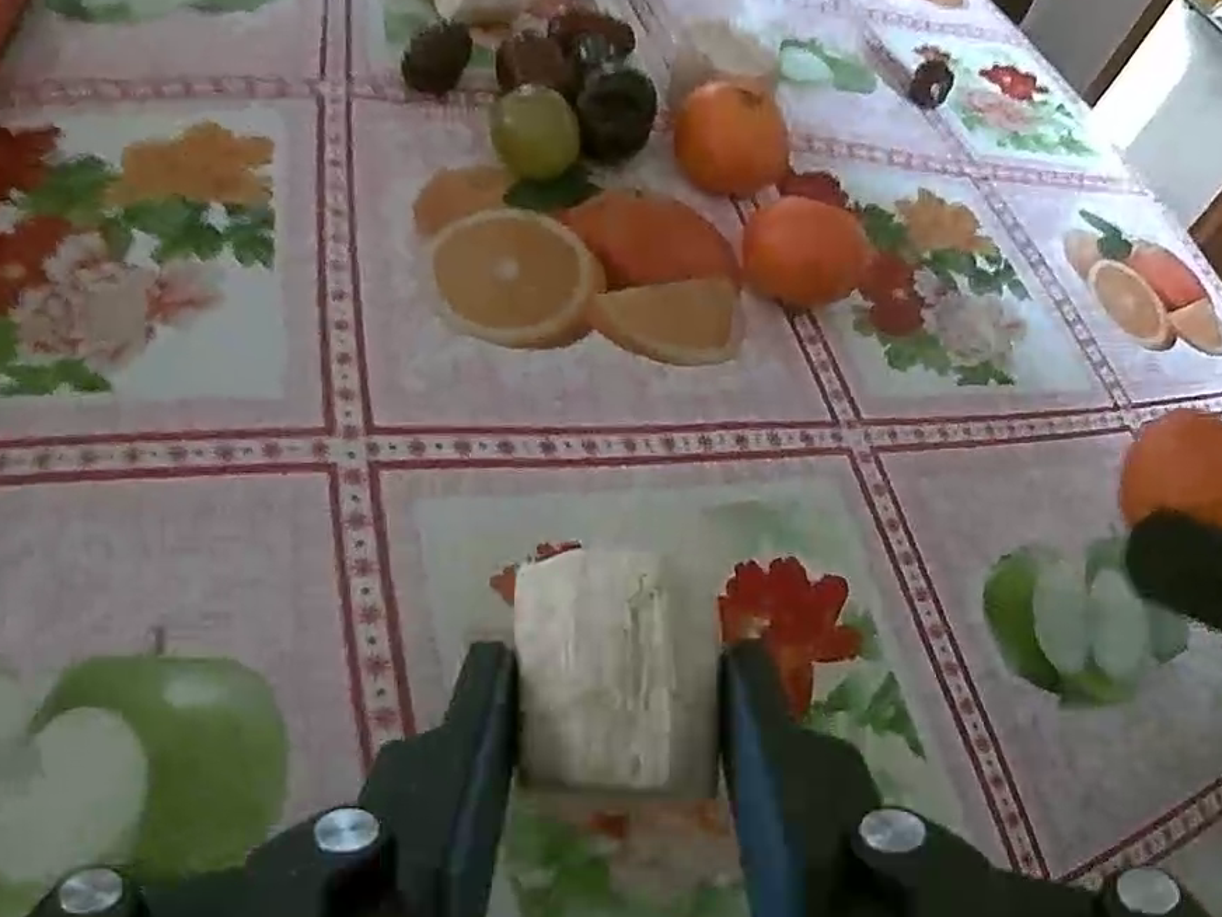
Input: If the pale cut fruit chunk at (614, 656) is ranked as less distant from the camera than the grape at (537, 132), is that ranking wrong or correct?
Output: Correct.
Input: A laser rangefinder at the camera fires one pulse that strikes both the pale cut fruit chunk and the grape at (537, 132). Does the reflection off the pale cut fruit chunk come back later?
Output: No.
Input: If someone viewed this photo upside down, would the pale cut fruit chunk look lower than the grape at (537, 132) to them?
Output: No.
